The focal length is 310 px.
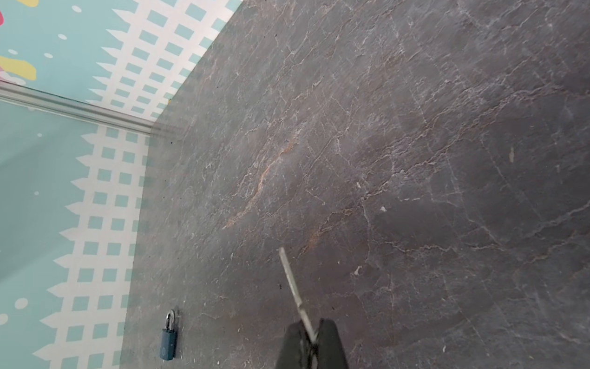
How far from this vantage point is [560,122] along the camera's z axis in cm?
14.2

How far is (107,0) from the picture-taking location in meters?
0.556

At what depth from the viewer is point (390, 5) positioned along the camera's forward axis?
0.241 metres

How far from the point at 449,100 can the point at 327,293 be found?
161 mm

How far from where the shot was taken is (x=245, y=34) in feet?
1.525

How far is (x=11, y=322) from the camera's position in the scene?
716 millimetres

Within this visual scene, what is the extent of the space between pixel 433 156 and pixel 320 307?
14.2 centimetres

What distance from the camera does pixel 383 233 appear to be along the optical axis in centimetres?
21.8

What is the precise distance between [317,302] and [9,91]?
0.915 metres

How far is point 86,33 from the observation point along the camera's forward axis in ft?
2.064

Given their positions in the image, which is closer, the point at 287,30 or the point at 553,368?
the point at 553,368

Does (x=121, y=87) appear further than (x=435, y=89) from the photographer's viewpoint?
Yes

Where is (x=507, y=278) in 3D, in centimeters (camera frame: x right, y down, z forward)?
(10.7, 4.4, 15.3)

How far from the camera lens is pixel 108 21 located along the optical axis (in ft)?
1.961

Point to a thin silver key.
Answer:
(291, 281)

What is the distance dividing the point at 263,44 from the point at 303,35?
9.4cm

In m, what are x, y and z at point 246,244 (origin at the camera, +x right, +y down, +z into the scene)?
(-0.054, 0.064, 0.367)

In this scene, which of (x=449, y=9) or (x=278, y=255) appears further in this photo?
(x=278, y=255)
